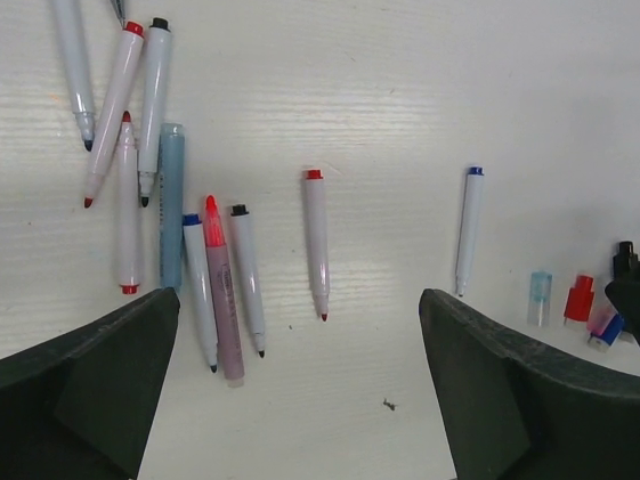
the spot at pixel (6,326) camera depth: 207 mm
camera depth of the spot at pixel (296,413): 271 mm
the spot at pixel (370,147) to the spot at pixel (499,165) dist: 95 mm
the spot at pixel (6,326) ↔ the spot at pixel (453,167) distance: 260 mm
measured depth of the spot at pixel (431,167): 277 mm
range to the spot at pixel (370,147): 261 mm
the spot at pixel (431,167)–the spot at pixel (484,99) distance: 56 mm
